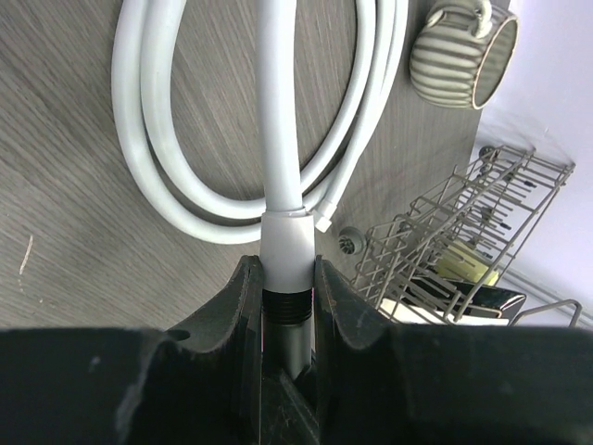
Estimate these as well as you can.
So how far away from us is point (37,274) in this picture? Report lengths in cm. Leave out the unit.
20.0

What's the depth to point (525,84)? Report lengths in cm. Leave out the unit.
58.7

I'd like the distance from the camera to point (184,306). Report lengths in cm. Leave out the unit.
30.7

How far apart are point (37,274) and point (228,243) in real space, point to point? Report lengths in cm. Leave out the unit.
12.6

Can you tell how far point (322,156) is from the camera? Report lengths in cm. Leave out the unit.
32.8

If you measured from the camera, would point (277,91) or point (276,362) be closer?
point (277,91)

